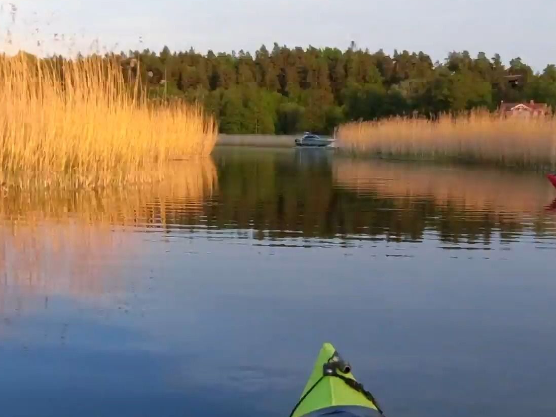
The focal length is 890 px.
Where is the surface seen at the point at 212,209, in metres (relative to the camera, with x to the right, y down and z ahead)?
(-0.92, 0.02, 12.58)

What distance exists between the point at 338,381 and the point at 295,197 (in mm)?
12062

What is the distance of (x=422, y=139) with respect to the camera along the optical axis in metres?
33.5

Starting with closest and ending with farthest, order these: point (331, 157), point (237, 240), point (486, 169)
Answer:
point (237, 240) < point (486, 169) < point (331, 157)

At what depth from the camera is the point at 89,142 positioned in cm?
1377

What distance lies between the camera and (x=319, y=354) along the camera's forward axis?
444 cm

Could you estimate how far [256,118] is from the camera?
251ft

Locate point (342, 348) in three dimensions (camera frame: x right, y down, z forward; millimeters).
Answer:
(374, 812, 5107)

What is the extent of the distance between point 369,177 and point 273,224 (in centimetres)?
1112

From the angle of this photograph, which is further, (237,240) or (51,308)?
(237,240)

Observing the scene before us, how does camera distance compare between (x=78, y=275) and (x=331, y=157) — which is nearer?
(x=78, y=275)

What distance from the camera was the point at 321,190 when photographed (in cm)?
1711

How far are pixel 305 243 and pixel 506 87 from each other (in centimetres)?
5800

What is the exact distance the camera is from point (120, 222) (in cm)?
1034

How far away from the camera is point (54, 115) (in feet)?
42.0

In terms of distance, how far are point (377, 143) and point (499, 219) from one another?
90.5ft

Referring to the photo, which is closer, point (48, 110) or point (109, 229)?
point (109, 229)

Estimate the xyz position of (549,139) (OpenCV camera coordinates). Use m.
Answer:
(7.49, -1.91, 24.37)

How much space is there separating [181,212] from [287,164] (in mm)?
18659

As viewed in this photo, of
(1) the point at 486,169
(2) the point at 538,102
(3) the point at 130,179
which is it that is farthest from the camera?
(2) the point at 538,102

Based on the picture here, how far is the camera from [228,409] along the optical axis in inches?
160

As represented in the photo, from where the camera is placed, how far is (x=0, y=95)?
12.2 metres

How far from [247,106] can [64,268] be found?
69.4 m
